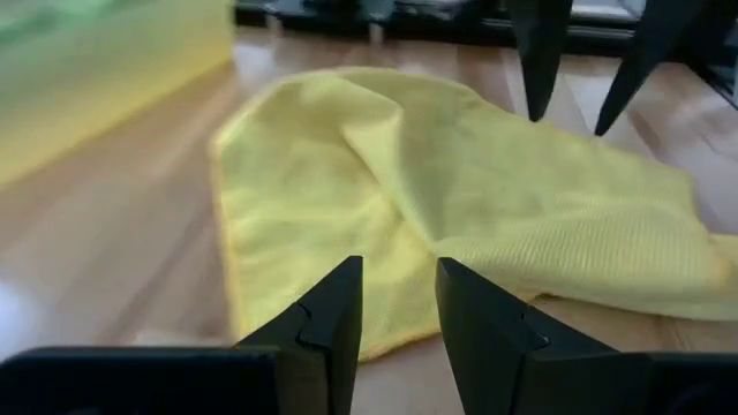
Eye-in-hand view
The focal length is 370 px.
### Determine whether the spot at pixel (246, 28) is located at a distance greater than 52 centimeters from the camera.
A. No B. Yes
A. No

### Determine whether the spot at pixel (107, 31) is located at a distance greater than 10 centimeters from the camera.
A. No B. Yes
B. Yes

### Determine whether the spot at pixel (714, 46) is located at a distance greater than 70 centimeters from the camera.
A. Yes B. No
B. No

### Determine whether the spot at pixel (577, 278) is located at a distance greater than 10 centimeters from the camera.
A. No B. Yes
B. Yes

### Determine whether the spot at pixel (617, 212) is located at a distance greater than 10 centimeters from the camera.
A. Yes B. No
A. Yes

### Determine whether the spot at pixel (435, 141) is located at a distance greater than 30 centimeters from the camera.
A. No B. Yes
A. No

